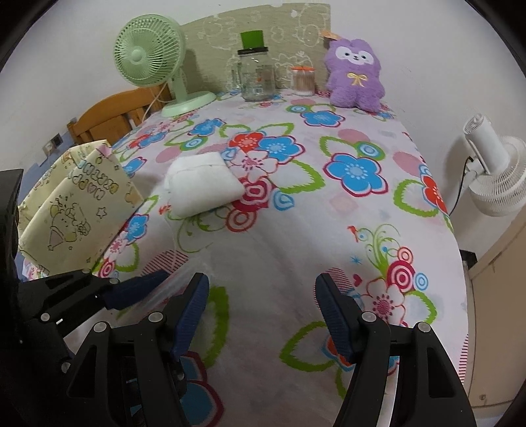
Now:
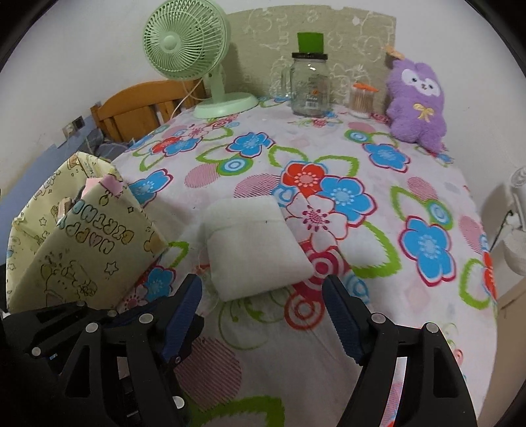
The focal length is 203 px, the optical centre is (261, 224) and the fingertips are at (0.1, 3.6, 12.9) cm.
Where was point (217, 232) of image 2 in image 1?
[174, 176]
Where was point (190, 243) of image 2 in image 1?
[159, 195]
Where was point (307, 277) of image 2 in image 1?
[241, 195]
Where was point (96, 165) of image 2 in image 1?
[90, 147]
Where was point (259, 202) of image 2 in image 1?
[206, 156]
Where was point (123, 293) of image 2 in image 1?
[110, 237]
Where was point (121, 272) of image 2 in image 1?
[108, 217]
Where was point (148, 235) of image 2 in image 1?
[128, 189]
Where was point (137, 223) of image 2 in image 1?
[121, 178]
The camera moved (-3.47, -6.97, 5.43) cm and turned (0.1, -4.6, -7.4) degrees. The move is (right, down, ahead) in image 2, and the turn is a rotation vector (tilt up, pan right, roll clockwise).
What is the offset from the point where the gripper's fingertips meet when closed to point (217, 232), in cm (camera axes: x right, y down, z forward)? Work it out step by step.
Match in image 1: (174, 176)
Lens distortion: too large to triangulate
Depth by eye ≈ 15.6 cm
Right of the camera = (x - centre x) × depth / focal length = (217 - 261) × 15.6 / 203 = -3.4 cm
Down from the camera = (y - centre y) × depth / focal length = (232 - 224) × 15.6 / 203 = 0.6 cm
Offset = (right, down, depth) - fingertips = (-3.4, 0.6, 15.6) - (0.1, 3.6, 12.9) = (-3.5, -3.0, 2.7) cm
If I closed now, would that point be between the fingertips? no
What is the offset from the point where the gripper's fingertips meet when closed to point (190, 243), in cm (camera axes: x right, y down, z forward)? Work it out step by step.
Match in image 1: (159, 195)
Lens distortion: too large to triangulate
Depth by eye ≈ 18.8 cm
Right of the camera ≈ -6.8 cm
Down from the camera ≈ 1.8 cm
Offset = (right, down, depth) - fingertips = (-6.8, 1.8, 18.8) - (0.1, 3.6, 12.9) = (-6.9, -1.8, 5.9) cm
If I closed now, would that point be between the fingertips? no
